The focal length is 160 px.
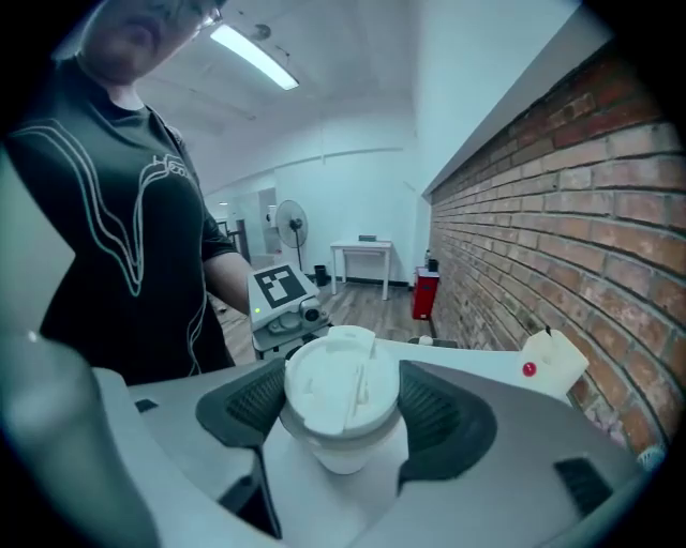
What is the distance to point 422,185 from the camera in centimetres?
158.3

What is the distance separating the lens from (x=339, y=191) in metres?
2.234

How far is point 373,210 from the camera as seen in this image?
218.7cm

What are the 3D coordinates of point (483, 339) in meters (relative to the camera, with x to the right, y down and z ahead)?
(0.626, 0.270, 0.558)

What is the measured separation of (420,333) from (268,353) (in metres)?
1.627

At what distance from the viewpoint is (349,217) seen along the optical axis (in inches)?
91.32

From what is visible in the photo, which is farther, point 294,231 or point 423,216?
point 294,231

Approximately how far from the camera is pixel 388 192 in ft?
6.702

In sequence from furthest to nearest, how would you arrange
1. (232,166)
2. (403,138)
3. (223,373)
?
(232,166), (403,138), (223,373)

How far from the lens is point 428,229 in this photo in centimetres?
198.0

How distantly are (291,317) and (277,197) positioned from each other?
9.876 feet

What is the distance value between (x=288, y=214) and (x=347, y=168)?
3.764 ft

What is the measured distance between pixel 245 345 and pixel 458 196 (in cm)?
218.7

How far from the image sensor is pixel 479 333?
1.986 feet

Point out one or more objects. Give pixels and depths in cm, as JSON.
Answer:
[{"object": "lid", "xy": [340, 385], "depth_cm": 7.7}]

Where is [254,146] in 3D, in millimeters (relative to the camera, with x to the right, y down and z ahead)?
(-1638, -2469, 2260)

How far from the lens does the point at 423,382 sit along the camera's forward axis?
0.211 ft

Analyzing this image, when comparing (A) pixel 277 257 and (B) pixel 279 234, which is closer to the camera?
(B) pixel 279 234
